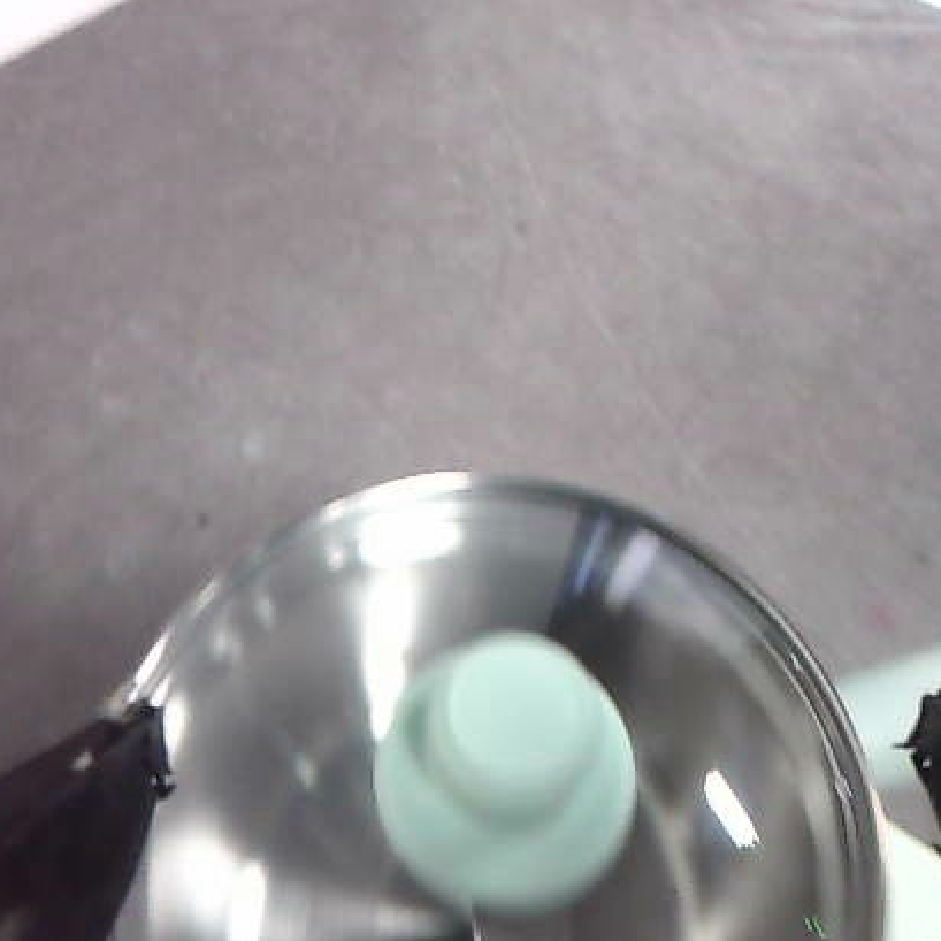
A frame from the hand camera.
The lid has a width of 50 mm.
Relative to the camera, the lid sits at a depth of 181 mm.
